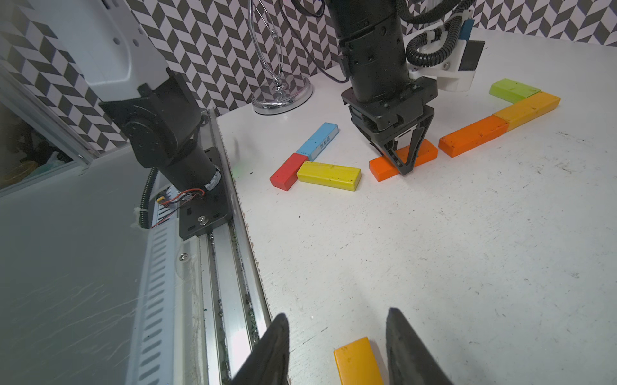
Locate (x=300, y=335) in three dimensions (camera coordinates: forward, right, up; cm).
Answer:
(18.7, -1.7, -11.0)

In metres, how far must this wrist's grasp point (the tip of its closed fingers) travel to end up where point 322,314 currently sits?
0.110

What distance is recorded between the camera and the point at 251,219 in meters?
0.284

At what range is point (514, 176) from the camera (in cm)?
25.2

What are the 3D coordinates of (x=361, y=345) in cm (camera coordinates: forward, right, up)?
(16.4, 3.2, -10.4)

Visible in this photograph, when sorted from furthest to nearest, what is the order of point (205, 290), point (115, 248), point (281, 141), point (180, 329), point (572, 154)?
point (281, 141), point (115, 248), point (572, 154), point (205, 290), point (180, 329)

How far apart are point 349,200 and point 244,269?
0.482 feet

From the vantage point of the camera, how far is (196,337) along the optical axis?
0.653ft

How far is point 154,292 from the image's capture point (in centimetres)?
23.8

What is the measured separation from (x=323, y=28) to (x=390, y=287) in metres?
0.609

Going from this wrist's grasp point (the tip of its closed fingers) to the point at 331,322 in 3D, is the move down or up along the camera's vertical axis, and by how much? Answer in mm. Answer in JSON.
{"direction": "down", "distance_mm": 50}

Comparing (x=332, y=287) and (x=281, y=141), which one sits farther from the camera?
(x=281, y=141)

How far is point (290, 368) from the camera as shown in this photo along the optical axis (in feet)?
0.568

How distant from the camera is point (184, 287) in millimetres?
233

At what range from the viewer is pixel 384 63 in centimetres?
19.9

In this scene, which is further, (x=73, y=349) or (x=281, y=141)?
(x=281, y=141)

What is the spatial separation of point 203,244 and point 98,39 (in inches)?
8.18

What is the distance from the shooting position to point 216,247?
0.872 feet

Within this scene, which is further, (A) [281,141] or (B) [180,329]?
(A) [281,141]

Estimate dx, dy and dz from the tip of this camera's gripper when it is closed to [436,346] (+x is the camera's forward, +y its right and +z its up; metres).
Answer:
(0.070, 0.083, -0.054)

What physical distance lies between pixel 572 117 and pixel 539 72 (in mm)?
146

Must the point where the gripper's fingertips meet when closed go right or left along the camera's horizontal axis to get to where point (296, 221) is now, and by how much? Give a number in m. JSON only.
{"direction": "left", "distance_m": 0.033}

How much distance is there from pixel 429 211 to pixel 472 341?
117 mm

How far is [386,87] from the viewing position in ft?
0.691

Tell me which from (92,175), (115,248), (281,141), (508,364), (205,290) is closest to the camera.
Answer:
(508,364)

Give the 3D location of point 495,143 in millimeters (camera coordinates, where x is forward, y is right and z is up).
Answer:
(291, 236, 70)

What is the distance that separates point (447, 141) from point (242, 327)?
1.039 feet
